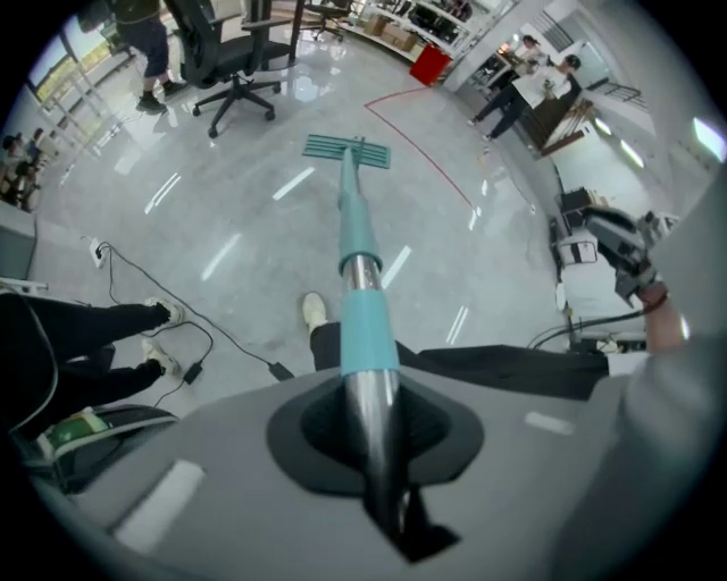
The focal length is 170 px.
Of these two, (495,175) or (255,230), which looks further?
(495,175)

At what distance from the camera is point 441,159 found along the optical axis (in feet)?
3.794

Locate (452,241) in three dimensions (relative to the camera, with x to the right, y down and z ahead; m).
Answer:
(0.624, -0.318, 1.097)

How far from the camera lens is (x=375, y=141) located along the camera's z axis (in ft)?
3.091

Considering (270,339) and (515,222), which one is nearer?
(270,339)

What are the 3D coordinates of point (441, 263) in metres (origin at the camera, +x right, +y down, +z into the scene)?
(0.501, -0.146, 1.040)

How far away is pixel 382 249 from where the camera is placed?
89.7 cm

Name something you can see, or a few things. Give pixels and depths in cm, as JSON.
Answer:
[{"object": "handle", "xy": [360, 272], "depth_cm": 10.6}]

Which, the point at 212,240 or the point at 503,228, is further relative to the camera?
the point at 503,228

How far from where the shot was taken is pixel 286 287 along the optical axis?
0.718 metres

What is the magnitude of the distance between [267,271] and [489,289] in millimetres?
1550

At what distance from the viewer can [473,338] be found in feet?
3.638

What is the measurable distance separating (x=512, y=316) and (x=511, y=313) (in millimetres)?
36

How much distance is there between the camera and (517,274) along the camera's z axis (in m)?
1.453

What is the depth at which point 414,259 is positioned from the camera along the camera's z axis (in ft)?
3.167

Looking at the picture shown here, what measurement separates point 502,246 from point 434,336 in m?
1.210

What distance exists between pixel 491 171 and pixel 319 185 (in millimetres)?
2007

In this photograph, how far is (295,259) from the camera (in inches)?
29.23
